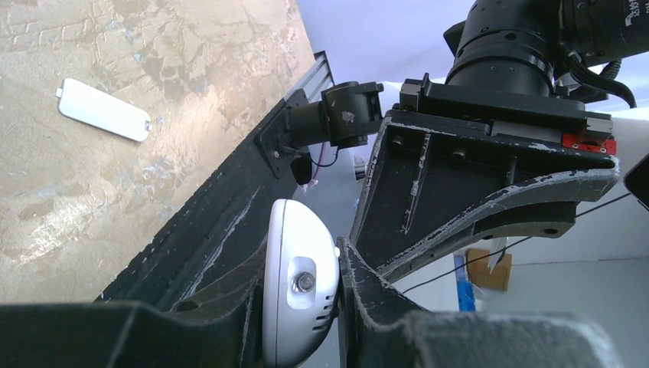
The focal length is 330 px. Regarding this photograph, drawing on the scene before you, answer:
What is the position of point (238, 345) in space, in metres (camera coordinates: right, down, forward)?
(-0.017, 0.030, 0.063)

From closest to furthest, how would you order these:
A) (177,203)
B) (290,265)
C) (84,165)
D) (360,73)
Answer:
1. (290,265)
2. (84,165)
3. (177,203)
4. (360,73)

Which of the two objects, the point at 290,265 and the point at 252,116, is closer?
the point at 290,265

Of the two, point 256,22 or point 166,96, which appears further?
point 256,22

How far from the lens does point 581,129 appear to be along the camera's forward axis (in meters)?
0.140

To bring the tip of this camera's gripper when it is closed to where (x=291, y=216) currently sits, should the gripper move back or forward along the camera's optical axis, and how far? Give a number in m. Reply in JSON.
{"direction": "back", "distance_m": 0.047}

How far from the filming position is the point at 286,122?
48.9 centimetres

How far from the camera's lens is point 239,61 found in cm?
41.7

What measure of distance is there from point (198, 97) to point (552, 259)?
3312mm

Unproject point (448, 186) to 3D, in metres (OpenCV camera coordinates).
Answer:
(0.057, 0.000, 0.156)

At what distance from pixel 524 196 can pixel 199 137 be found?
11.54 inches

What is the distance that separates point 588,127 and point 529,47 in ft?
0.211

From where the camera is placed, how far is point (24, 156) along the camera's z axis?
0.191 metres

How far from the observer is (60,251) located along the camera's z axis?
20.2cm

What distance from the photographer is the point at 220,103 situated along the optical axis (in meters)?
0.372

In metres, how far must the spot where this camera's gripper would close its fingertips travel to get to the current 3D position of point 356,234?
0.022

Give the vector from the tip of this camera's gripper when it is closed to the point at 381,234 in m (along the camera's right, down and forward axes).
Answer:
(0.032, -0.002, 0.006)

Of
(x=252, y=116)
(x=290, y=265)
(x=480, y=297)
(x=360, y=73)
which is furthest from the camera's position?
(x=480, y=297)

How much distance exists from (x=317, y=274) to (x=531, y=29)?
0.605 feet

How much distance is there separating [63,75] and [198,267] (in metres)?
0.183

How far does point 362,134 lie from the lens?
17.72 inches

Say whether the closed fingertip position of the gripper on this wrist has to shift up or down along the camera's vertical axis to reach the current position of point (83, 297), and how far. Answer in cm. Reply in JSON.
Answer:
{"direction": "down", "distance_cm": 4.7}

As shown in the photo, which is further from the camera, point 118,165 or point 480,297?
point 480,297

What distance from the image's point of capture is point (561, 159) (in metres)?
0.139

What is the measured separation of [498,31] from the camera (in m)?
0.183

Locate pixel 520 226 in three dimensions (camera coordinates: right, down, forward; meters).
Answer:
(0.099, 0.021, 0.170)

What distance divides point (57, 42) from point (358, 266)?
9.92 inches
